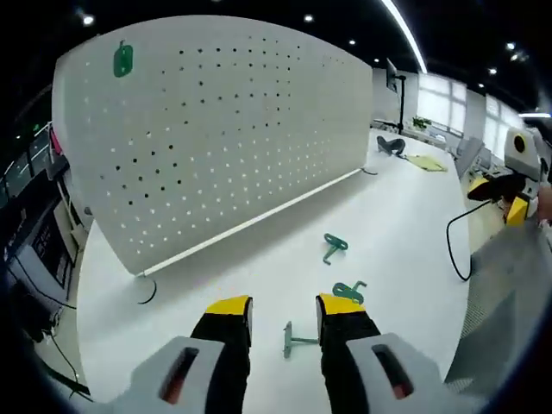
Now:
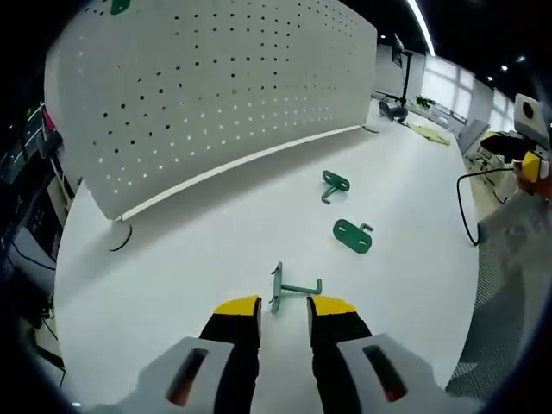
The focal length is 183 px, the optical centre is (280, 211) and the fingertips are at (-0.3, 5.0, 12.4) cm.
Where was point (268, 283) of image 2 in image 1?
[280, 336]
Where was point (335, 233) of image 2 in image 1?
[333, 293]
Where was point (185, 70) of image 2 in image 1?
[191, 126]
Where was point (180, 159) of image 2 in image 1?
[194, 214]
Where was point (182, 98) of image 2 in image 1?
[192, 155]
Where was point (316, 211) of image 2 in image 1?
[318, 274]
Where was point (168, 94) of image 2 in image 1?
[178, 151]
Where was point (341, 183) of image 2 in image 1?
[340, 243]
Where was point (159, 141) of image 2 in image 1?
[171, 195]
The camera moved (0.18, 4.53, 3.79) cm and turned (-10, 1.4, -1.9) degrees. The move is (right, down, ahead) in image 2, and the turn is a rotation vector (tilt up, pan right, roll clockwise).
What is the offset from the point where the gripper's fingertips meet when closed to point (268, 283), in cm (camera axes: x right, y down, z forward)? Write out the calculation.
In image 1: (280, 336)
Lens distortion: too large to triangulate
Estimated depth ≈ 15.3 cm
Right of the camera ≈ -1.1 cm
Down from the camera ≈ 6.4 cm
Offset = (right, down, depth) − fingertips = (-1.1, 6.4, 15.3) − (-0.3, 5.0, 12.4) = (-0.8, 1.4, 2.9) cm
Would the fingertips close on that exact spot? no
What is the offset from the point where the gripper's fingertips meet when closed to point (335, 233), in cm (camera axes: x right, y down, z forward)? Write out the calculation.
In image 1: (333, 293)
Lens distortion: too large to triangulate
Estimated depth ≈ 18.7 cm
Right of the camera ≈ 5.8 cm
Down from the camera ≈ 2.3 cm
Offset = (right, down, depth) − fingertips = (5.8, 2.3, 18.7) − (-0.3, 5.0, 12.4) = (6.1, -2.7, 6.3) cm
Would the fingertips close on that exact spot? no
